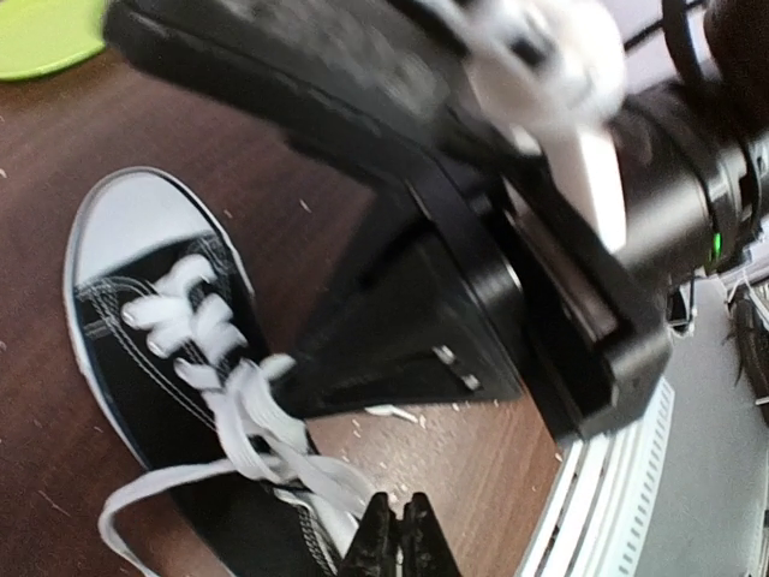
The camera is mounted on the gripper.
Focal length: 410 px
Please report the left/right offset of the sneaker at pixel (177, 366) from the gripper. left by 9.0 cm
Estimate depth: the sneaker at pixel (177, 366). around 14.7 cm
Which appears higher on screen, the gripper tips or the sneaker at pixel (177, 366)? the sneaker at pixel (177, 366)
